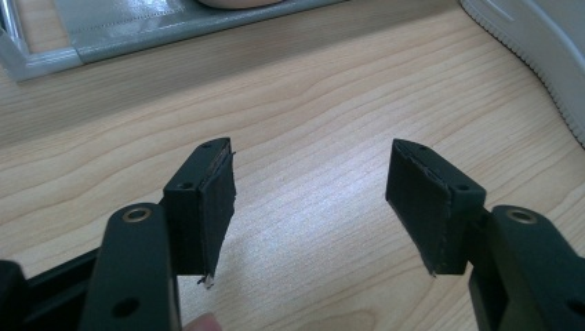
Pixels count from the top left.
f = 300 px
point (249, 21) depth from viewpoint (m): 0.218
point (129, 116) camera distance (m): 0.166
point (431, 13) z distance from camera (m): 0.261
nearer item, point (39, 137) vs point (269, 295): point (269, 295)
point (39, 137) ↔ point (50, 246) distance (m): 0.061
